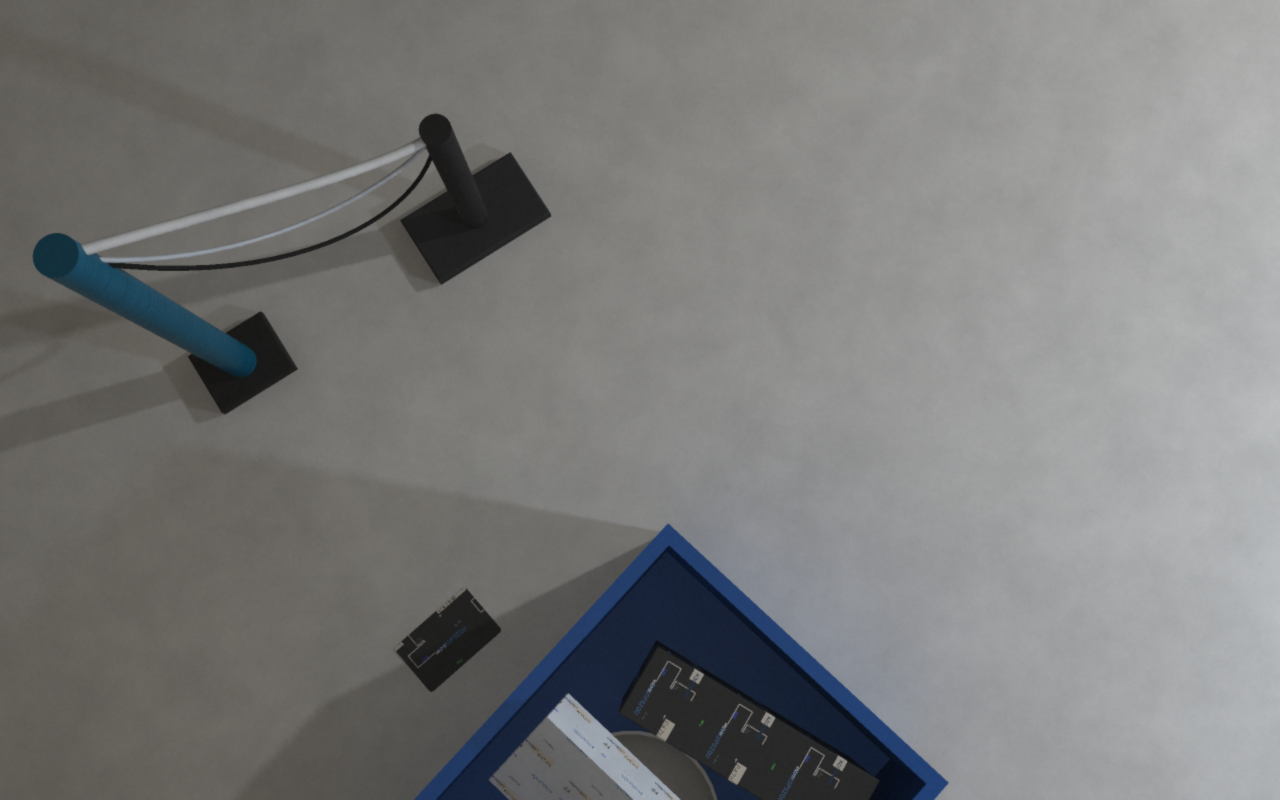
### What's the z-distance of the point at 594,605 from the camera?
about 1.11 m

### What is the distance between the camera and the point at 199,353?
about 1.17 m

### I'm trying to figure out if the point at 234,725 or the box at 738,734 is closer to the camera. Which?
the box at 738,734

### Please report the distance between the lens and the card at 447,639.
about 1.27 m

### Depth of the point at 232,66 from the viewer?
about 1.35 m

